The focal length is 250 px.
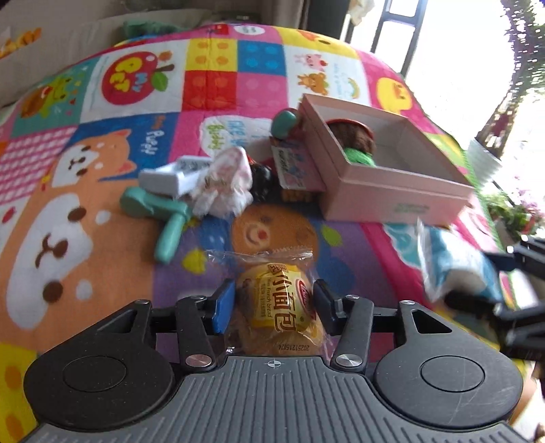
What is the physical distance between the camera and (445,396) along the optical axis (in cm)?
4.0

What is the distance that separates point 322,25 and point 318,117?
0.933 meters

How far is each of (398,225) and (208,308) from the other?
24.3cm

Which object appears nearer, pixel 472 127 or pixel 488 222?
pixel 488 222

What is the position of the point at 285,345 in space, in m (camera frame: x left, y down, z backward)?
(-0.006, 0.055, -0.107)

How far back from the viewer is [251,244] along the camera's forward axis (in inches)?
8.49

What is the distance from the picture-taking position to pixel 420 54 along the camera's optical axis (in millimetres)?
1868

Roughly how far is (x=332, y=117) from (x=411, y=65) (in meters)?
2.664

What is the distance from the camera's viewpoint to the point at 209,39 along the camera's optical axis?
40.6 cm

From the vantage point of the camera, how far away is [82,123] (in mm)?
331

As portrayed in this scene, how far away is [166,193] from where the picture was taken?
0.198m

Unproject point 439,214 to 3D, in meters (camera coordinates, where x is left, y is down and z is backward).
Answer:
(-0.197, -0.012, -0.258)

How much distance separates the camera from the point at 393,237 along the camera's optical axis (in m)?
0.254

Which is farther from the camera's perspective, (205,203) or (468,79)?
(468,79)

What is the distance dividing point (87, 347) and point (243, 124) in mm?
369

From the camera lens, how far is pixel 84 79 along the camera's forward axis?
1.087ft

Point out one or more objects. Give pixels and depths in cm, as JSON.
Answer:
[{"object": "wrapped bread bun", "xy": [276, 307], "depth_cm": 11.6}]

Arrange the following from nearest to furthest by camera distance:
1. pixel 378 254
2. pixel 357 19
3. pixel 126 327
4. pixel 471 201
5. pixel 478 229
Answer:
pixel 126 327 < pixel 378 254 < pixel 478 229 < pixel 471 201 < pixel 357 19
